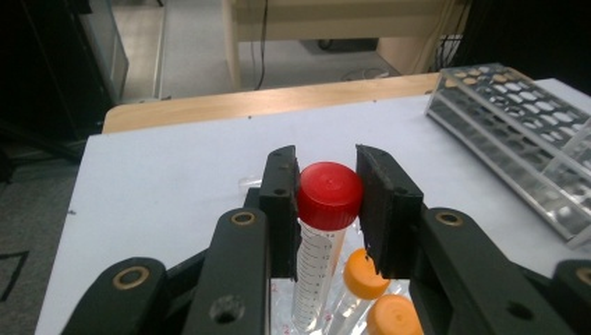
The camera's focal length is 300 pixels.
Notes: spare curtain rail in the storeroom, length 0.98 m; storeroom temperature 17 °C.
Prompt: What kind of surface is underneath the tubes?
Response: A white tabletop

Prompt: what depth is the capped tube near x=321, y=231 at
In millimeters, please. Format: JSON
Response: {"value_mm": 96}

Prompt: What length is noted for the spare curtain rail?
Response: The noted length of the spare curtain rail is 0.98 m.

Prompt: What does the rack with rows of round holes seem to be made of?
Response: It seems to be made of clear plastic.

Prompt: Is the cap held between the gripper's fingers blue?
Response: No, it's red.

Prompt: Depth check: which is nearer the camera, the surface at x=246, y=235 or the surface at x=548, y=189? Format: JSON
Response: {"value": "surface at x=246, y=235"}

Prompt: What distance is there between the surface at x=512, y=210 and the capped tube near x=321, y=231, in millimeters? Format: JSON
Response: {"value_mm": 327}

